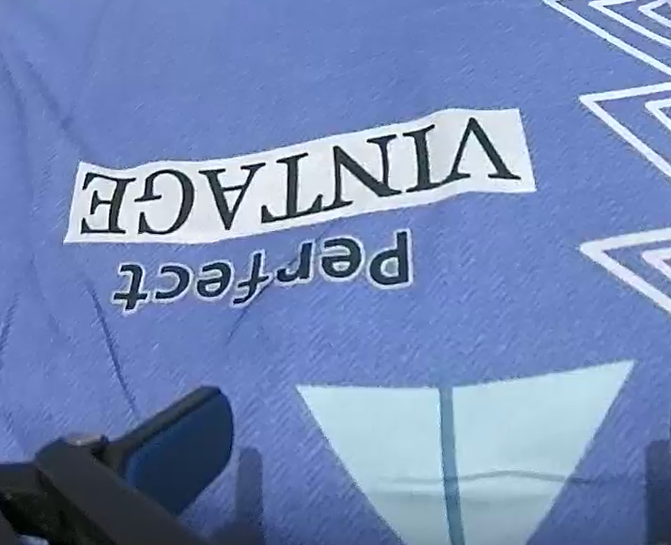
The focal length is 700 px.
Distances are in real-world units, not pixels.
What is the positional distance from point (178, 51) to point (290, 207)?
0.354 ft

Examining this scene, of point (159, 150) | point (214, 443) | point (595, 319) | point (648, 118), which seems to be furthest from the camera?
point (159, 150)

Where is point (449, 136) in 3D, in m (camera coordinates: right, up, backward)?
(0.037, 0.045, -0.229)

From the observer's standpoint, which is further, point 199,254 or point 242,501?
point 199,254

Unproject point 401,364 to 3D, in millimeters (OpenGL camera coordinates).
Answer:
(18, -25, -193)

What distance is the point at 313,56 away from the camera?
0.266m

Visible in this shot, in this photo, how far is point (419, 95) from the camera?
0.242 m

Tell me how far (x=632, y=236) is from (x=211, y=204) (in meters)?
0.139

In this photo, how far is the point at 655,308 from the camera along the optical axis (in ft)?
0.590

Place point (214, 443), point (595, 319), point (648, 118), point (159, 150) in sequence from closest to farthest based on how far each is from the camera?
point (214, 443) < point (595, 319) < point (648, 118) < point (159, 150)

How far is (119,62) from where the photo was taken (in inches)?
11.72

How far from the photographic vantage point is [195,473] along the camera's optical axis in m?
0.128

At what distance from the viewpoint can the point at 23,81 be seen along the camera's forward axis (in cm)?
31.1

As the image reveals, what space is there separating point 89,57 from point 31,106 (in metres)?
0.035

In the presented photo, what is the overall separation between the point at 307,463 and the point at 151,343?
67 millimetres

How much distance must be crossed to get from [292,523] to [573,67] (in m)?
0.176

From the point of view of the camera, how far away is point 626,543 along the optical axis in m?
0.153

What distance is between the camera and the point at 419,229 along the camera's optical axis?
21.3 centimetres

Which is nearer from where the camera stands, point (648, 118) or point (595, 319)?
point (595, 319)

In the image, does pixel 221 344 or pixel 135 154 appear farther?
pixel 135 154

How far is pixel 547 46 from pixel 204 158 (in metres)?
0.132

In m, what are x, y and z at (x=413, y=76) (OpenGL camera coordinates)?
(0.027, 0.070, -0.247)

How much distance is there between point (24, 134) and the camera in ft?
0.950
